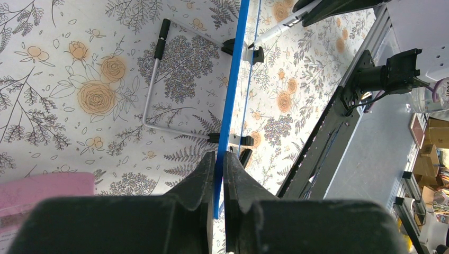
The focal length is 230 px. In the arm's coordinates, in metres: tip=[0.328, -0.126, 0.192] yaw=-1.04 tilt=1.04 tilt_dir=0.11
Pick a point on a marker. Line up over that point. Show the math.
Marker: pixel (294, 19)
Spot straight below the gripper: (146, 147)
Error right in the picture: about 0.093 m
Error up in the picture: about 0.126 m
Picture right, in the arm's axes = (cos(yaw), sin(yaw)) = (cos(-1.04), sin(-1.04)) = (0.506, -0.862)
Picture up, in the arm's axes = (-sin(yaw), cos(yaw)) = (0.862, 0.506)
Move = error right * picture right + error up * picture up = 0.093 * (0.506, -0.862) + 0.126 * (0.862, 0.506) = (0.156, -0.016) m
Target = tip + move = (0.328, -0.126) + (0.156, -0.016) = (0.484, -0.142) m
Distance to move = sqrt(0.156^2 + (-0.016)^2) = 0.157 m
Already lined up (within 0.02 m)? 0.157 >= 0.02, so no
